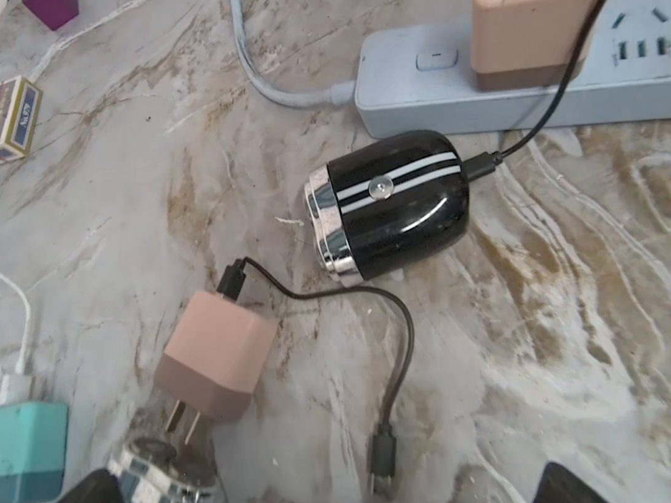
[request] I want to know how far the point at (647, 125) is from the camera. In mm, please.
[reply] 181 millimeters
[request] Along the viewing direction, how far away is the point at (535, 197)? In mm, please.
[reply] 186 millimeters
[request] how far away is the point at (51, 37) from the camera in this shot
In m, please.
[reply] 0.356 meters
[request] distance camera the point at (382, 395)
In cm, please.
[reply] 18.0 centimeters
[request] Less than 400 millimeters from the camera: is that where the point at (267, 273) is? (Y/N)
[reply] Y
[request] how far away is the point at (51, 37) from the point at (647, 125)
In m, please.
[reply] 0.437 meters
